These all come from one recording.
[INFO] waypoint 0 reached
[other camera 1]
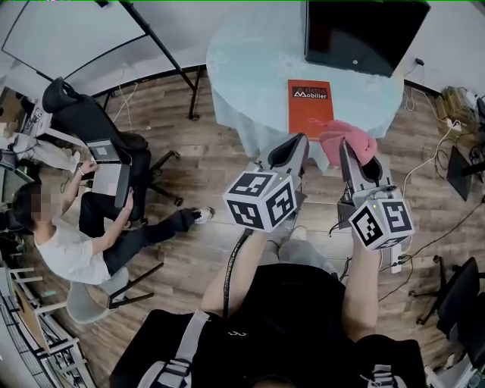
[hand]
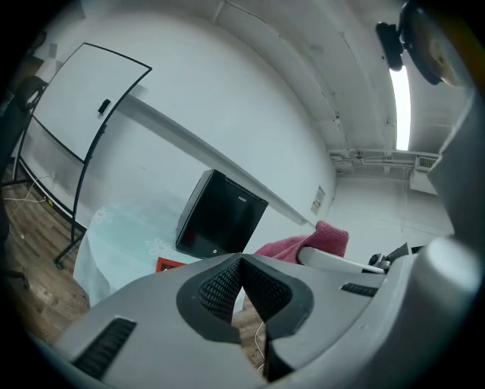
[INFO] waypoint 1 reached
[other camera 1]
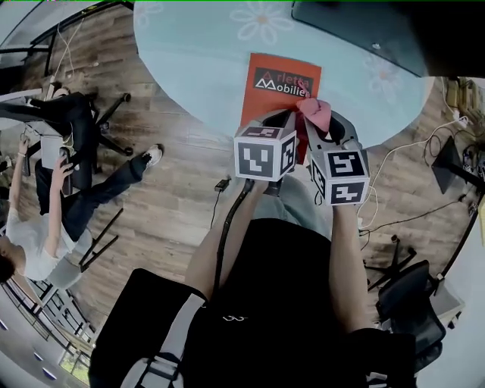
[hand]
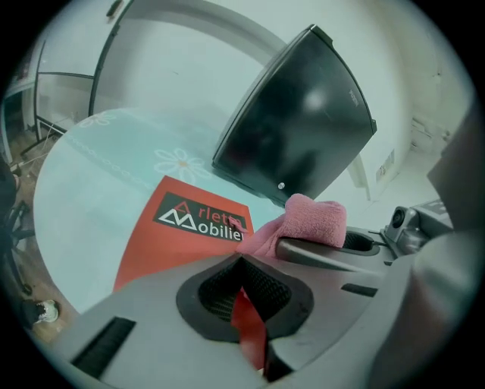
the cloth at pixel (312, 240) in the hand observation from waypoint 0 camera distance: 11.7 cm.
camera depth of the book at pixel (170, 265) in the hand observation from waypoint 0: 35.5 cm.
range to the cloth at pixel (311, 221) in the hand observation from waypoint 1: 7.4 cm.
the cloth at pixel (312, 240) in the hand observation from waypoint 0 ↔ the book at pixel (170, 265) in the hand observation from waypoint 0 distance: 48.5 cm.
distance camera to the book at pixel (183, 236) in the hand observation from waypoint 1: 11.9 cm.
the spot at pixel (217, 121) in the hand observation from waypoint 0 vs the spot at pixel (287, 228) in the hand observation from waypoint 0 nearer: The spot at pixel (217, 121) in the hand observation from waypoint 0.
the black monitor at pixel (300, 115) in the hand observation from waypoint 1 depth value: 21.8 cm.
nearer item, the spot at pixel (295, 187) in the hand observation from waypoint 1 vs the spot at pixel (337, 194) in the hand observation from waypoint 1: The spot at pixel (295, 187) in the hand observation from waypoint 1.
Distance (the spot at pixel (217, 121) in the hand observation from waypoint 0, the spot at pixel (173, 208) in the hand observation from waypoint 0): 90.2 cm.
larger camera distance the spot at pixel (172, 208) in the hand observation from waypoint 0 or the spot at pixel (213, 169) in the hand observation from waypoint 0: The spot at pixel (172, 208) in the hand observation from waypoint 0.
